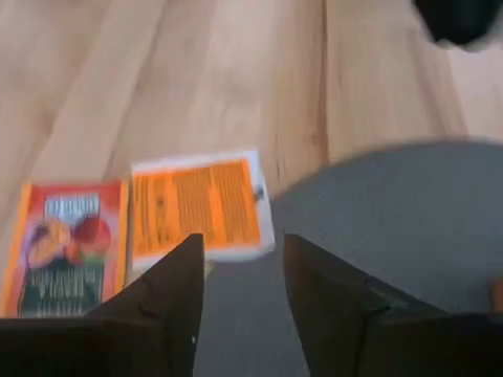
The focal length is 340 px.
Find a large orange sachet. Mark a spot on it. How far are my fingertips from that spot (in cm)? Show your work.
Where the fingertips would meet: pixel (248, 248), depth ≈ 10.9 cm
Large orange sachet: pixel (65, 270), depth ≈ 17.9 cm
Ahead = object depth - fingertip depth = 17.9 - 10.9 = 7.0 cm
Right of the fingertips ≈ -9.0 cm
Down from the fingertips ≈ 2.4 cm
Straight-line distance = √(ahead² + right² + down²) = √(7.0² + (-9.0)² + 2.4²) = 11.7 cm
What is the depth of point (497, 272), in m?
0.178
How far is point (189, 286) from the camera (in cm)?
7.2
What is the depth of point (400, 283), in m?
0.176
